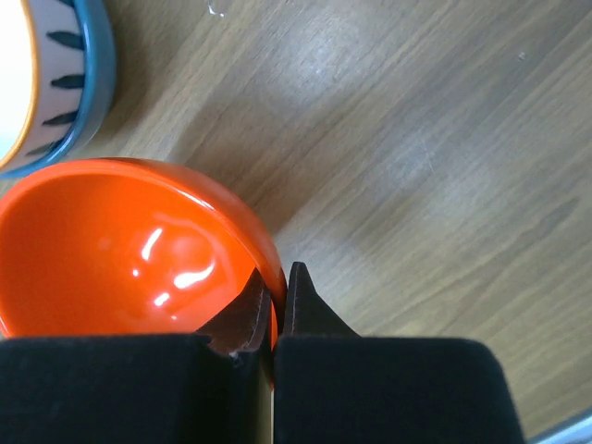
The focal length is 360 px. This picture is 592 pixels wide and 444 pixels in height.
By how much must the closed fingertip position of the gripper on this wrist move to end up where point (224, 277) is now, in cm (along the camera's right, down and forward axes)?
(-2.8, 0.5, 1.6)

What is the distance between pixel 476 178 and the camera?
0.186m

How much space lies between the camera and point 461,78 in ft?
0.562

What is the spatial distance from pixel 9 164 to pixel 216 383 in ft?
0.475

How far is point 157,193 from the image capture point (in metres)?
0.147

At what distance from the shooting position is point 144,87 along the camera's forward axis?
0.188 m

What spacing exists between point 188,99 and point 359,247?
0.398ft

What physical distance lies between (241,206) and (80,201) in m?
0.067

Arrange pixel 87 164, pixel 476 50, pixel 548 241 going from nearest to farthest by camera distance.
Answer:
pixel 87 164, pixel 476 50, pixel 548 241

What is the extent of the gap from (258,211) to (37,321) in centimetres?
11.2

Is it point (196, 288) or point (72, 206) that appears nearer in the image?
point (72, 206)

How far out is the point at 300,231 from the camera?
206 mm

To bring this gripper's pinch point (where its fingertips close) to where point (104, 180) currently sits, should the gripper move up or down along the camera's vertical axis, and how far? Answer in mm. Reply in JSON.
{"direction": "up", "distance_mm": 36}

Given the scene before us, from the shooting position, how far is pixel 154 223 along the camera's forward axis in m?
0.159

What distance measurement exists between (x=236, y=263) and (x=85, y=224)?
6.4 centimetres

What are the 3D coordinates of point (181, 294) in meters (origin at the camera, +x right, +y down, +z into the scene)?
(-0.054, 0.033, 0.169)

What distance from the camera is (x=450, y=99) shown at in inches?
6.88

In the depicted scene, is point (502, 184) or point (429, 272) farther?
point (429, 272)

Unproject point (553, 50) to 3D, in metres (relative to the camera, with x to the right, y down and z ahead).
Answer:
(0.116, -0.079, 0.164)

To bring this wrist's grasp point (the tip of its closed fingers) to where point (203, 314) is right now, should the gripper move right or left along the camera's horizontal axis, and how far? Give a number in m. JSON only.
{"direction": "left", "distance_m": 0.038}

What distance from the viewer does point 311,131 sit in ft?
0.613

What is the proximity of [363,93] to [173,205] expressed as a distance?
0.344ft

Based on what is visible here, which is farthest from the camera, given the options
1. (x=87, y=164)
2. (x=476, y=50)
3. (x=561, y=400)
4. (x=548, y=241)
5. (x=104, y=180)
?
(x=561, y=400)

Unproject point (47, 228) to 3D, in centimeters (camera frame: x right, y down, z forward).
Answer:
(-9.6, 0.2, 13.8)

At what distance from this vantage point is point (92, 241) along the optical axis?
0.507ft

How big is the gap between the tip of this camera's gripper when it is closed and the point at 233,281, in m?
0.029

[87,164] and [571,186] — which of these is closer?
[87,164]
